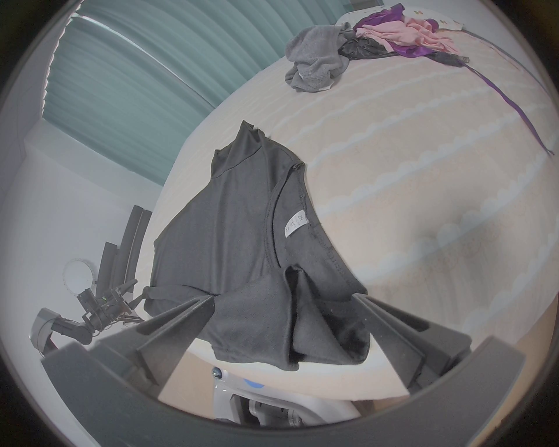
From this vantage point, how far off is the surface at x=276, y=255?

174 mm

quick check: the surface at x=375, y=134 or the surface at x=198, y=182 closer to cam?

The surface at x=375, y=134

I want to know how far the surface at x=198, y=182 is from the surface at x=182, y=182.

206 mm

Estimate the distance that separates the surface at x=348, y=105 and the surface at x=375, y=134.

92 mm

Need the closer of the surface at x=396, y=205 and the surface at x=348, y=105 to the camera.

The surface at x=396, y=205

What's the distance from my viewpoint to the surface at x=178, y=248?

341 mm

